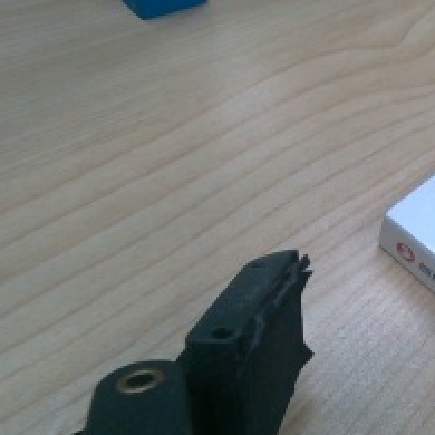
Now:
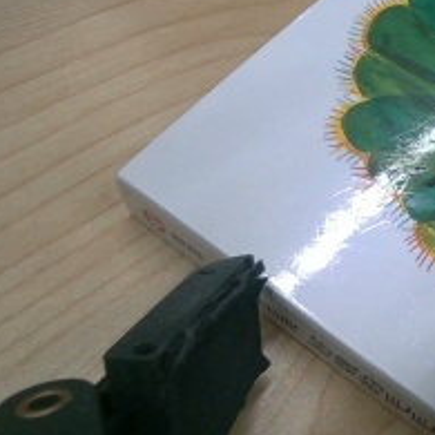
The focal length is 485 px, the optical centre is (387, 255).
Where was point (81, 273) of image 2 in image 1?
hidden
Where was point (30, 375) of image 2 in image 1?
hidden
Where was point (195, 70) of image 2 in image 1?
[349, 119]
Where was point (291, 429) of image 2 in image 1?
out of view
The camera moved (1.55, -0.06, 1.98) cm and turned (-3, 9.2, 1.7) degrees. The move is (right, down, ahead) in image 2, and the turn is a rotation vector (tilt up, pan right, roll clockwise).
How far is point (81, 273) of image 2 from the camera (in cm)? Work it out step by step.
Same point in image 1: hidden, so can't triangulate
Estimated depth ≈ 10.5 cm
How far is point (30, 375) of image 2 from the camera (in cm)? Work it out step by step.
Same point in image 1: hidden, so can't triangulate
Estimated depth ≈ 9.3 cm
